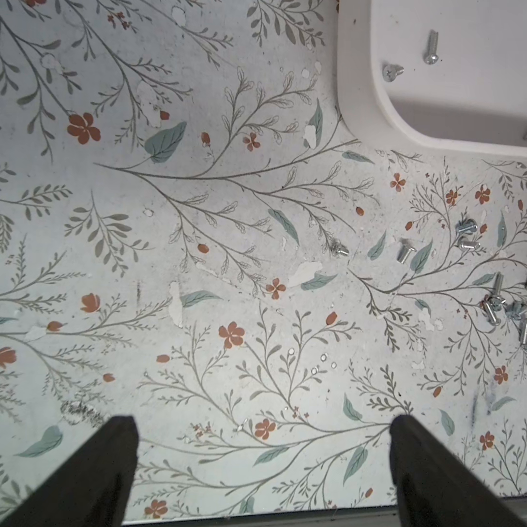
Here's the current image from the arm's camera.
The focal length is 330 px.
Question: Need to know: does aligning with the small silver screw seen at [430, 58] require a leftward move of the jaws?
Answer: No.

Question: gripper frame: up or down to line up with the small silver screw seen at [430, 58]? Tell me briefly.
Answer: Shift up.

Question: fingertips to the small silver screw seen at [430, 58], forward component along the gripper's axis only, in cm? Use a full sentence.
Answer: The approach-axis offset between the TCP and the small silver screw seen at [430, 58] is 23.7 cm.

